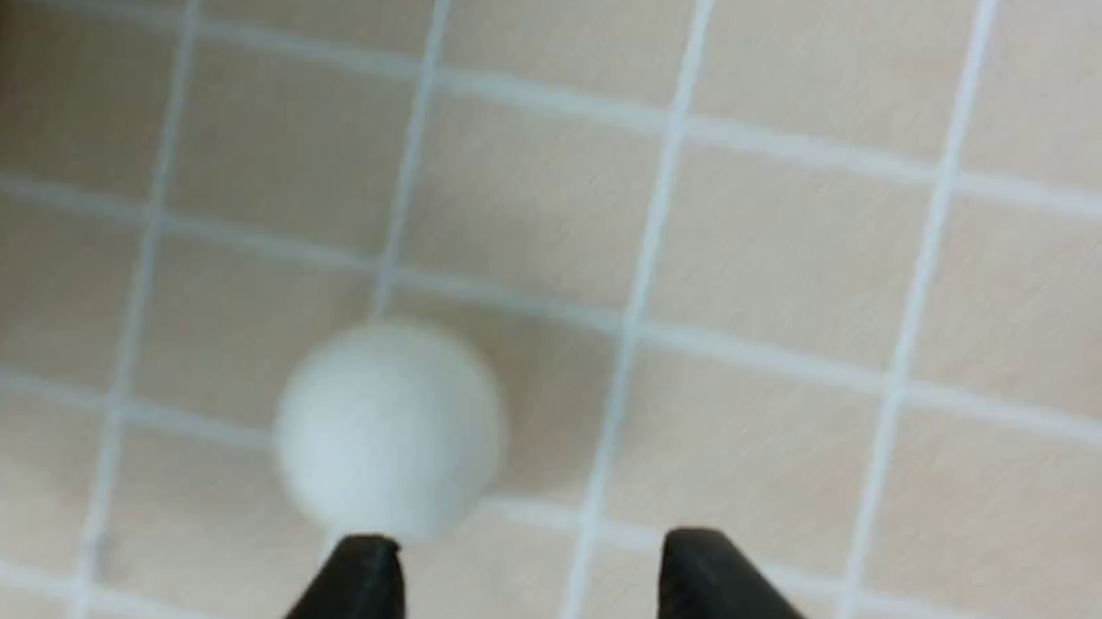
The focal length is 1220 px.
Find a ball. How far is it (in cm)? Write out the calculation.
Position in the image: (389, 427)
Edge pixels: (278, 413), (504, 445)
Size in pixels = √((504 - 278)² + (445 - 413)²) = 228 px
Actual size ≈ 4.3 cm
Depth = focal length × actual size / size in pixels = 1220 × 4.3 / 228 = 23.0 cm
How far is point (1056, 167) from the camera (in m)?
0.211
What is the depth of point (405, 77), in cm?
22.9
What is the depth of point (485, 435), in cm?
22.5
